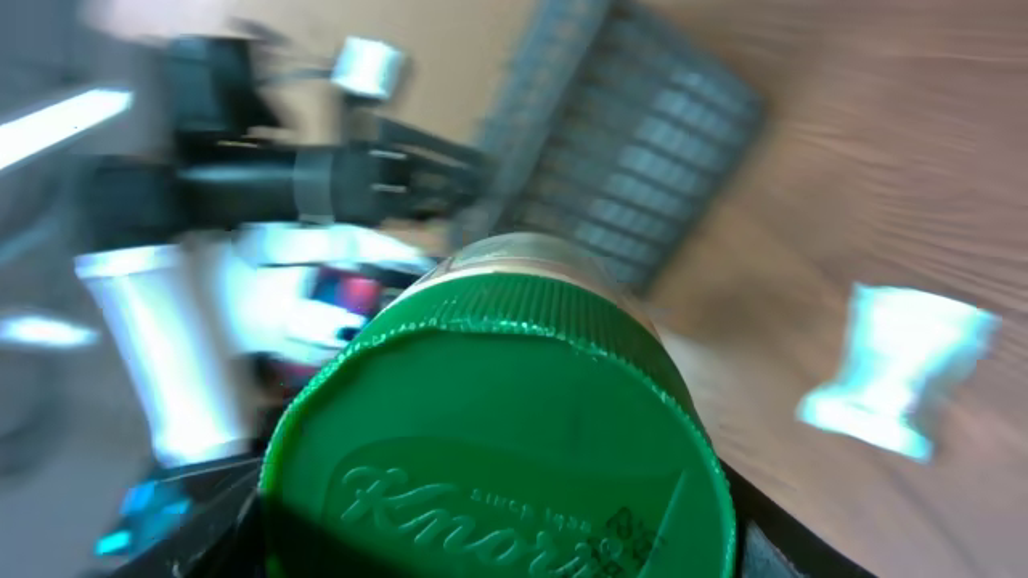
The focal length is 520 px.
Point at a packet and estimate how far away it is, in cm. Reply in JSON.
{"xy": [919, 331], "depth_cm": 37.5}
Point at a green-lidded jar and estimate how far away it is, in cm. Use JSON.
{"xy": [490, 450], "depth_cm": 6.9}
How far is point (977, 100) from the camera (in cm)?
41.7
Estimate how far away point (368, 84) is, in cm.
34.8
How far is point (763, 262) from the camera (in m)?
0.564
